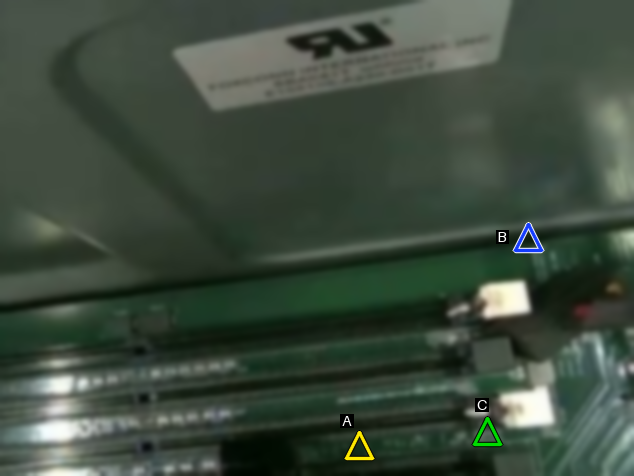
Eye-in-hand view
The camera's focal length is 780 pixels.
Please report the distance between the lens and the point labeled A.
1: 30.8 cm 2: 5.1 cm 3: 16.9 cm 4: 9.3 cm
3
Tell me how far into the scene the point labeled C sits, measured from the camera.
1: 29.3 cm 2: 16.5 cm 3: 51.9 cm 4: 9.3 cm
2
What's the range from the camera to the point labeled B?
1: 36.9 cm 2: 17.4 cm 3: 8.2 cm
2
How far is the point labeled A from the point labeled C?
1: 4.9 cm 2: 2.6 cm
2
